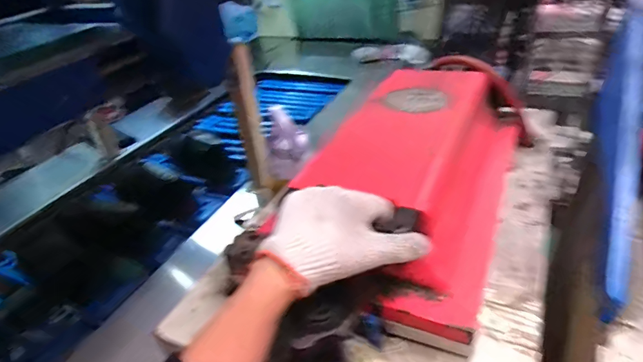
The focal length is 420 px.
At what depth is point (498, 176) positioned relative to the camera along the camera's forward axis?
646 millimetres

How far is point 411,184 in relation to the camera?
47.7 cm

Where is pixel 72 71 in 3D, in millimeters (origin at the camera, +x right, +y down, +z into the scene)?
(-359, -158, 603)

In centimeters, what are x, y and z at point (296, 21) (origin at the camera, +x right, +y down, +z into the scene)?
(-12.1, -78.3, 208.6)

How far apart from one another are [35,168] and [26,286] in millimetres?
362

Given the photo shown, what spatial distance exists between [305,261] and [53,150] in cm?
115.4

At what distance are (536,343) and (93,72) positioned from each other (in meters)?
0.688

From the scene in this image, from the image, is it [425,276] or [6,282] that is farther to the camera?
[6,282]

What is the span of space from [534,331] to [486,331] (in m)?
0.053

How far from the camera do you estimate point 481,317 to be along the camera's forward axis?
0.456 meters

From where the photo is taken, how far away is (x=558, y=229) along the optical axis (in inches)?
25.26

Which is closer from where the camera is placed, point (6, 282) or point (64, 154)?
point (6, 282)

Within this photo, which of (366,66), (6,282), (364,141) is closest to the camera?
(364,141)

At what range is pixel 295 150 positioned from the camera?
2.861ft

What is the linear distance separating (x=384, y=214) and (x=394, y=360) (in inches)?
6.03

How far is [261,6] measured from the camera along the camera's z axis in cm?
202.1

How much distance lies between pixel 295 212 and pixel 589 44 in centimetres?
197.0

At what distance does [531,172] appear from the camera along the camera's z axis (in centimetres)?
70.8

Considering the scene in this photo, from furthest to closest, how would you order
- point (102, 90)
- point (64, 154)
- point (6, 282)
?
point (64, 154) > point (6, 282) > point (102, 90)

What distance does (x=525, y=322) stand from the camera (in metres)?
0.457

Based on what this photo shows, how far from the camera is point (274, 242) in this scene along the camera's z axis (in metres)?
0.381

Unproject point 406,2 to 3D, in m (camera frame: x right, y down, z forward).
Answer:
(0.367, -0.767, 1.842)

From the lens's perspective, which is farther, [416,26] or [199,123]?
[416,26]
